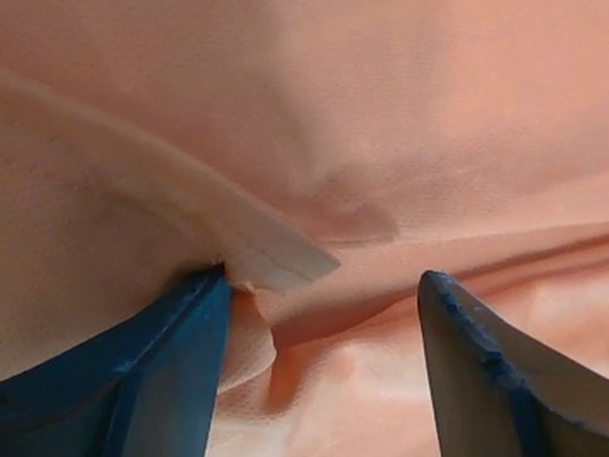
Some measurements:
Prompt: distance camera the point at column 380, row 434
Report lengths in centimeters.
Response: Around 19.0 cm.

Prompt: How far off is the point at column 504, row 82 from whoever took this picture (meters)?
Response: 0.160 m, roughly.

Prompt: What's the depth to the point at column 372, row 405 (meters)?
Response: Maybe 0.182 m.

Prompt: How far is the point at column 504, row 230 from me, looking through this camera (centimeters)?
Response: Maybe 17.8 cm.

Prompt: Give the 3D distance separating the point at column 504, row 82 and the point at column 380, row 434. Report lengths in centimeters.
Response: About 10.3 cm apart.

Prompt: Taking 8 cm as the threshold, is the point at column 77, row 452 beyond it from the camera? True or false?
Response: false

